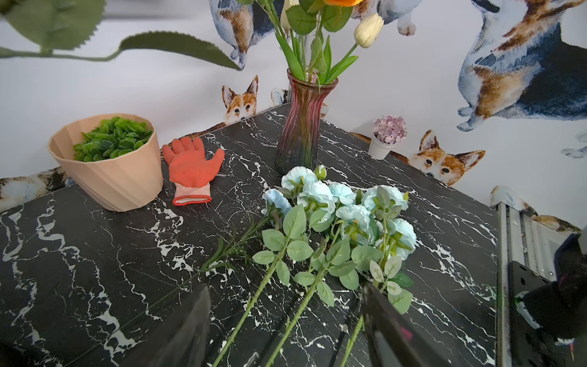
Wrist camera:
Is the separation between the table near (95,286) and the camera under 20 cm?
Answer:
No.
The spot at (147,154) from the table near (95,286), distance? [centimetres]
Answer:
18.7
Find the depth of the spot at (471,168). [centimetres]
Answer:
56.6
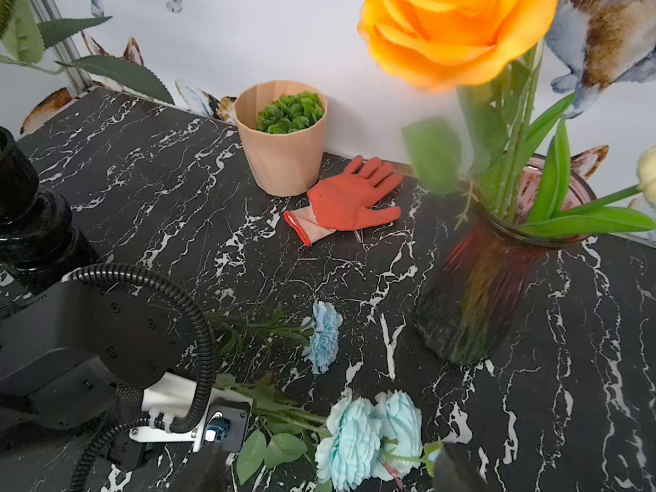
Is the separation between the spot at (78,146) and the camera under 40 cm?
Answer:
No.
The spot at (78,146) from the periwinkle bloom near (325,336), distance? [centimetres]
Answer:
58.6
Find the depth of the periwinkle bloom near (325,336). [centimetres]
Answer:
38.7
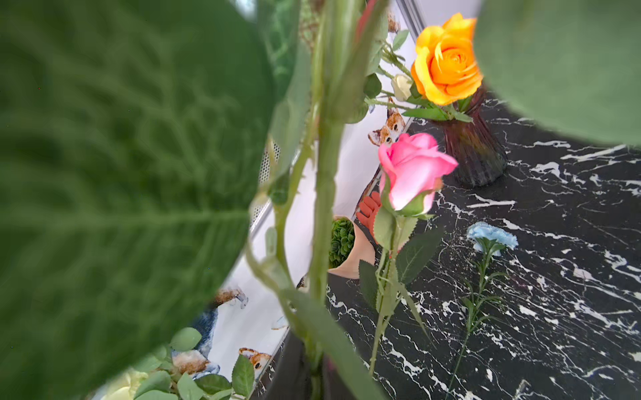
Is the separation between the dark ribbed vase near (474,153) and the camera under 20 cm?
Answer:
No.
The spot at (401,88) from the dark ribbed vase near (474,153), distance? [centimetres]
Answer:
19.8
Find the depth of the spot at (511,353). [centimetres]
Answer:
35.0
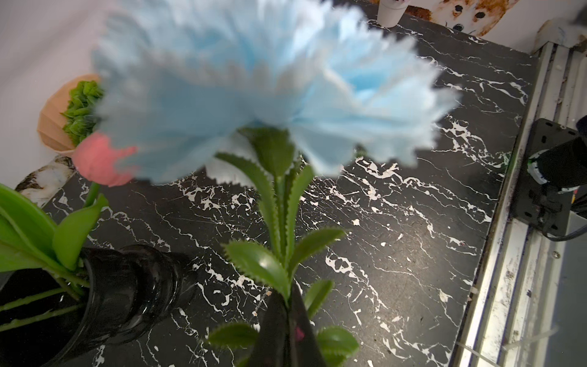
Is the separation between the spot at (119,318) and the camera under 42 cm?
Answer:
Yes.
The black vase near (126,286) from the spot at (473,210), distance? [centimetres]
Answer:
49.5
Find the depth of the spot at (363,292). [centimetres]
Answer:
31.3
